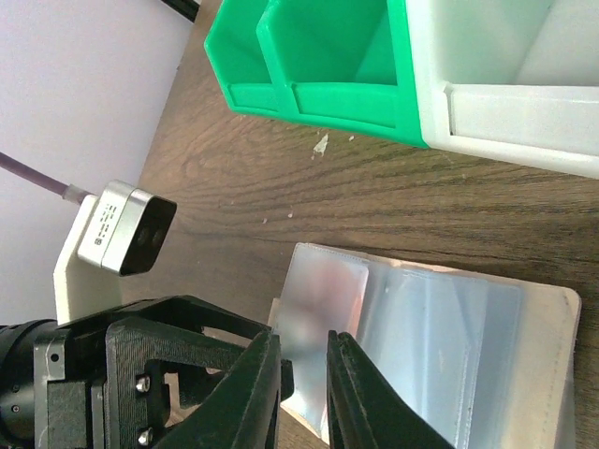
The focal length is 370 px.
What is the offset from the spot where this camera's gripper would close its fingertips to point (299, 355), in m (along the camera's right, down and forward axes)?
(-0.001, 0.043, 0.118)

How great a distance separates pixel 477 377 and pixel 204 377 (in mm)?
148

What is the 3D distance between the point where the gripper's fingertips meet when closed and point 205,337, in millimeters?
79

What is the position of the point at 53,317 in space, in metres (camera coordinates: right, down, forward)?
(-0.428, 0.163, 0.633)

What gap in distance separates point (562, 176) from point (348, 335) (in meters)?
0.123

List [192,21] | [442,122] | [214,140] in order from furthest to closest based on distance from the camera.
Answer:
1. [192,21]
2. [214,140]
3. [442,122]

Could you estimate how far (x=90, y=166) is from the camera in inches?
26.47

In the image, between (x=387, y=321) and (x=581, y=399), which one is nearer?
(x=581, y=399)

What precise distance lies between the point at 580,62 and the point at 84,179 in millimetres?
725

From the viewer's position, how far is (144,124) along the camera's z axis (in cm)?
73.5

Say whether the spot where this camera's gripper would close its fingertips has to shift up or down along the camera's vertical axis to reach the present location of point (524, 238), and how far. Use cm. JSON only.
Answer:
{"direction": "up", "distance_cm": 2.9}

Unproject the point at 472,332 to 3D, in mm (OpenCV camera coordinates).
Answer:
(72, 44, 149)

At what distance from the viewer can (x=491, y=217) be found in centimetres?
16.7

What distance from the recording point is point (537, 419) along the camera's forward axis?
126 millimetres

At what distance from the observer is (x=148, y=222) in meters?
0.180

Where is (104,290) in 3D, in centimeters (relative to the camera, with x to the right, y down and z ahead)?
(-9.9, 3.4, 18.6)

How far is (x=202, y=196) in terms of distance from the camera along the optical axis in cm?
42.4

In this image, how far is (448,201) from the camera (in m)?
0.186

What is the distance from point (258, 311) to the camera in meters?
0.277

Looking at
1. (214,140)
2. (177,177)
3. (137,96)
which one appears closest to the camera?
(214,140)

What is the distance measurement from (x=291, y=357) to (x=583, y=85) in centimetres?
19.6

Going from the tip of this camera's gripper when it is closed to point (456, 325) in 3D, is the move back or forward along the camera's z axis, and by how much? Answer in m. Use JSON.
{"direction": "forward", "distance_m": 0.059}

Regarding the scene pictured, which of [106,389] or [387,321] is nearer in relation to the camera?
[106,389]

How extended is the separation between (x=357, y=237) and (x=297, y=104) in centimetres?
9.8

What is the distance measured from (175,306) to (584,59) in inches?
9.32

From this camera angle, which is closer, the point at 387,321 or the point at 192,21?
the point at 387,321

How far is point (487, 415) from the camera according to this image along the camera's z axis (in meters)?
0.137
